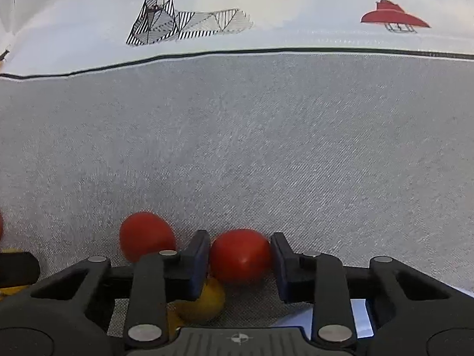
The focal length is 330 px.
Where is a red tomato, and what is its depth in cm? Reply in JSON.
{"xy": [240, 255], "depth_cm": 13.8}
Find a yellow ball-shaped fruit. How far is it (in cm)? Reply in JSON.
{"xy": [208, 305], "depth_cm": 14.2}
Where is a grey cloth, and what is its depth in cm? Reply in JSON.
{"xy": [450, 169], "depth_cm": 19.3}
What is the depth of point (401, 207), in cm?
18.3
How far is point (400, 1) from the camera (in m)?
0.310
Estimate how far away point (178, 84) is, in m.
0.253
